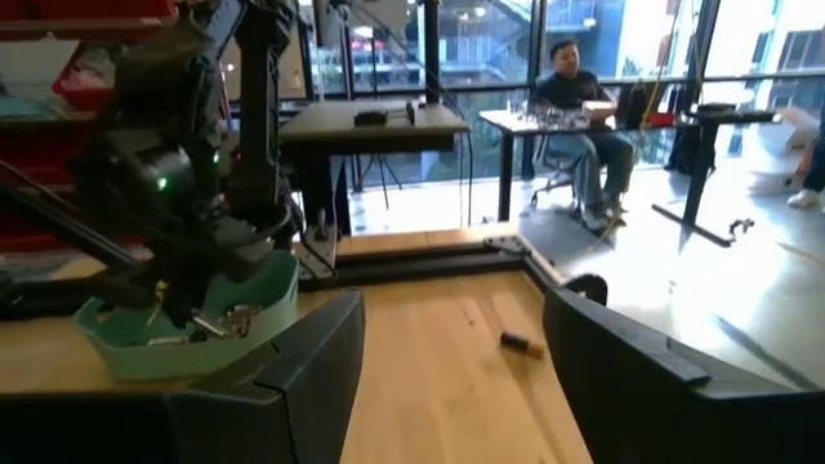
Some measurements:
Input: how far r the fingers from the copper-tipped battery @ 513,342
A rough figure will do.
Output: approximately 38 cm
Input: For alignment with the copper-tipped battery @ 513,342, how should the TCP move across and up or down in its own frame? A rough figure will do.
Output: right 9 cm, then down 22 cm
